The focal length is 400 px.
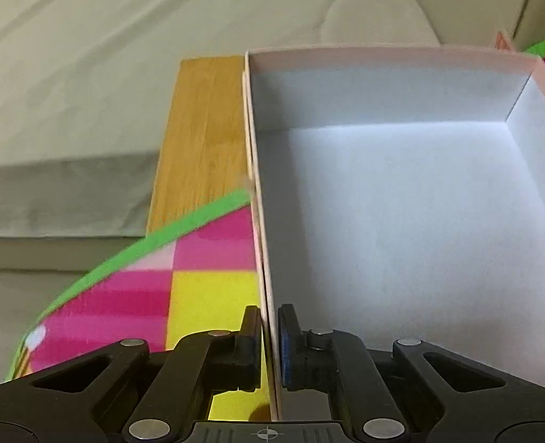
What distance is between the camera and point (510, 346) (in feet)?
0.567

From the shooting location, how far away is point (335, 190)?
215 millimetres

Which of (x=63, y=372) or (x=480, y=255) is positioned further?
(x=480, y=255)

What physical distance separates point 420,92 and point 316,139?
72mm

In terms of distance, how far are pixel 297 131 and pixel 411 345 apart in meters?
0.168

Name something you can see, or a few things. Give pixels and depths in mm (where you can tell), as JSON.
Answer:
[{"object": "beige sofa", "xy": [106, 53]}, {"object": "wooden table", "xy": [201, 133]}, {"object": "pink cardboard box", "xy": [371, 90], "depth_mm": 218}]

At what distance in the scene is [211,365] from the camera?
9.0 cm

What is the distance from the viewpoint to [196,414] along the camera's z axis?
0.069 meters

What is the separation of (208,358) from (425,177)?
0.176 m

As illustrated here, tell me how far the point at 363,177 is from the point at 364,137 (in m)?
0.029

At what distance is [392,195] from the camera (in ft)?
0.700

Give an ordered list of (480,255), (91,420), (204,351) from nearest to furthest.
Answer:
1. (91,420)
2. (204,351)
3. (480,255)

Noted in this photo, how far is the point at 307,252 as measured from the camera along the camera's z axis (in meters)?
0.198

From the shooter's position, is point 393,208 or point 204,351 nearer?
point 204,351

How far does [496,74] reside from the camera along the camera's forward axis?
21.1cm

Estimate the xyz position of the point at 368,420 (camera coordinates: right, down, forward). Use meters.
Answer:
(0.016, 0.034, 0.060)

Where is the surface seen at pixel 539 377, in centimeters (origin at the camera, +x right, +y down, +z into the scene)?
(14.5, 8.4, 16.4)

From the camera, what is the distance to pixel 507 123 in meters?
0.238
